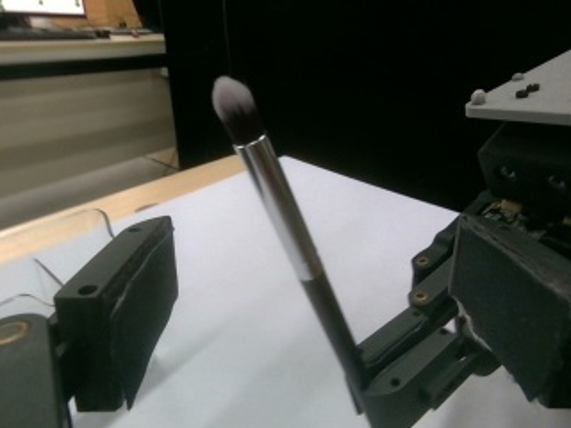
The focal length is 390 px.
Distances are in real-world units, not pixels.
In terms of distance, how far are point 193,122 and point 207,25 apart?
328mm

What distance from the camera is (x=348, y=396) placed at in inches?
10.16

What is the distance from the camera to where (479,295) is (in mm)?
91

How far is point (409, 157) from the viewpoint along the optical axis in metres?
1.023

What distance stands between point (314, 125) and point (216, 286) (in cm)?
95.1

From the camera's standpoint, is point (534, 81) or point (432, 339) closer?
point (432, 339)

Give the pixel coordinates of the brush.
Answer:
(291, 232)

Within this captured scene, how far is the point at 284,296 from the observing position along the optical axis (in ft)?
1.125

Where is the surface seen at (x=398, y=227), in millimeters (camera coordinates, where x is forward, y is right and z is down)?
(466, 135, 16)

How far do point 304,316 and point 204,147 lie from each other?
4.072 feet

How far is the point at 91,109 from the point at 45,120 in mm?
177

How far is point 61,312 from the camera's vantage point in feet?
0.212

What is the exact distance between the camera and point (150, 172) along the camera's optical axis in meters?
2.057

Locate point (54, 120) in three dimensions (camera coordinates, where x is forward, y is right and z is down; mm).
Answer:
(1372, -835, -338)

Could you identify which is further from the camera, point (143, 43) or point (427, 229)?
point (143, 43)

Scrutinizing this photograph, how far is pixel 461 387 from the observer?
271 mm

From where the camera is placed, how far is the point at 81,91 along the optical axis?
141.8 centimetres
